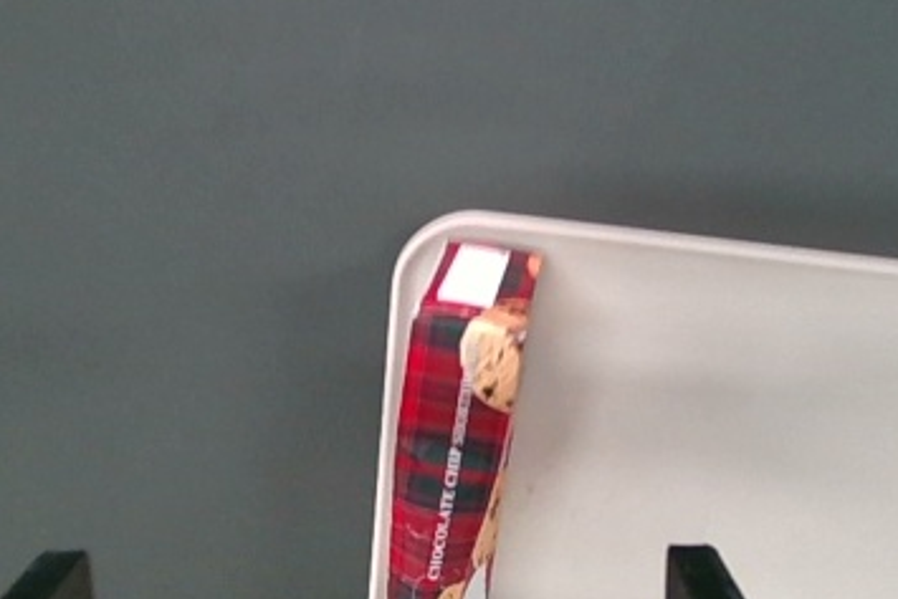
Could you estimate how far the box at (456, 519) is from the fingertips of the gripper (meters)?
The box at (456, 519) sits 0.164 m from the gripper's fingertips.
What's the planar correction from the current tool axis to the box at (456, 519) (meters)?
The sideways and vertical offset from the gripper's axis to the box at (456, 519) is 0.017 m right and 0.066 m down.
